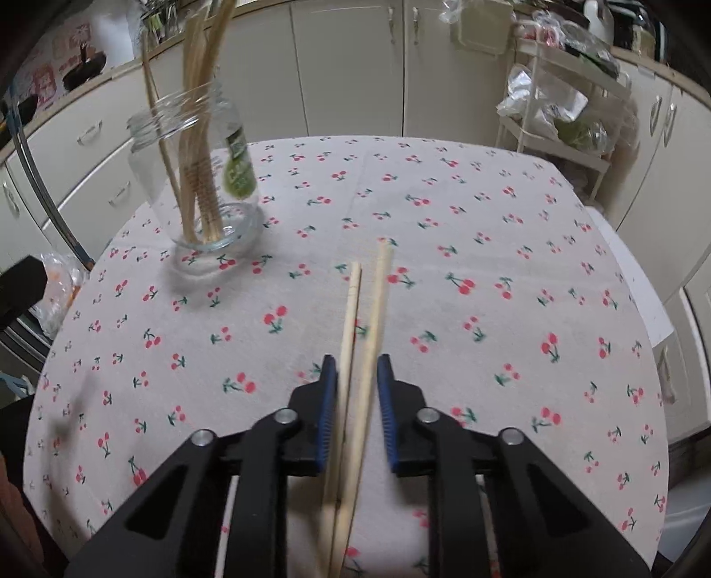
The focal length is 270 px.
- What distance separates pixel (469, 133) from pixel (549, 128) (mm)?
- 352 mm
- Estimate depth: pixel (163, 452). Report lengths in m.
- 0.101 m
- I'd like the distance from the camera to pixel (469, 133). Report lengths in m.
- 0.796 m
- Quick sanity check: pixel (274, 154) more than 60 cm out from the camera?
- No
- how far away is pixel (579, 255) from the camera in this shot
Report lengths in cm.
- 16.2 cm
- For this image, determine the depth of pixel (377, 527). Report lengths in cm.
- 8.5 cm
